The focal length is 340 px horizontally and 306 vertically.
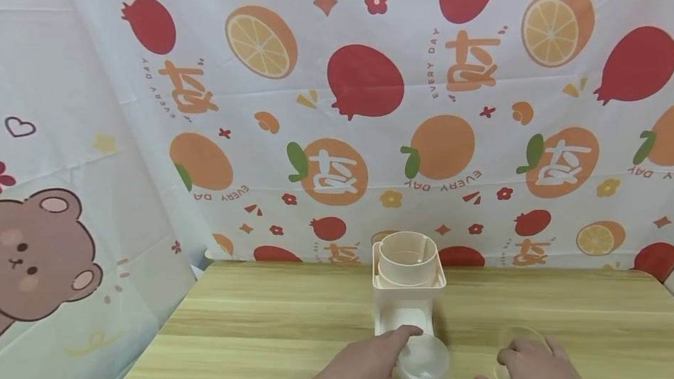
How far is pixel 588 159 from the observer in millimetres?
562

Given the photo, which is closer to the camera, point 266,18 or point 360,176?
point 266,18

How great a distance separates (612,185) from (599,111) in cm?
18.3

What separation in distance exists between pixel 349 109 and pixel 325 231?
299mm

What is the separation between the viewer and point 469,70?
48.2 cm

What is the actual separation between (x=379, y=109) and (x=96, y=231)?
479 millimetres

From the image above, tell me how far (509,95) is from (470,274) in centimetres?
43.6

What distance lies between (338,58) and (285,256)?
1.633 feet

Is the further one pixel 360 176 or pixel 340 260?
pixel 340 260

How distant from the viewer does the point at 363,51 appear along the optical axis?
484mm

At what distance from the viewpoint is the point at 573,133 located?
536mm

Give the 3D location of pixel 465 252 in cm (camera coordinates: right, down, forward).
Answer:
(28.4, 15.5, 71.0)

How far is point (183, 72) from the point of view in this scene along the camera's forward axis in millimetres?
549

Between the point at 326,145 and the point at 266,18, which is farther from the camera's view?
the point at 326,145

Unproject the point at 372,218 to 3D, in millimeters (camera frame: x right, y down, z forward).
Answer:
(73, 64, 677)

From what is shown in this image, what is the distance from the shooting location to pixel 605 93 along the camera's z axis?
0.493 m

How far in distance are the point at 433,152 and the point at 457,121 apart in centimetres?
6.9

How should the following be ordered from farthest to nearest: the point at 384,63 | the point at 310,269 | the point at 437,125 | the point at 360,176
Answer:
the point at 310,269 → the point at 360,176 → the point at 437,125 → the point at 384,63

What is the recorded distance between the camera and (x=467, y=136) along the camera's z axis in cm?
54.4

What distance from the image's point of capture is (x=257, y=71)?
1.750 ft

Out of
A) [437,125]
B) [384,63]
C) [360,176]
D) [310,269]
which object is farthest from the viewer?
[310,269]

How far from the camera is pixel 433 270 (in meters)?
0.487

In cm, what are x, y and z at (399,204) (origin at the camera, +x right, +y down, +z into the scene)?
(12.1, 3.2, 64.4)
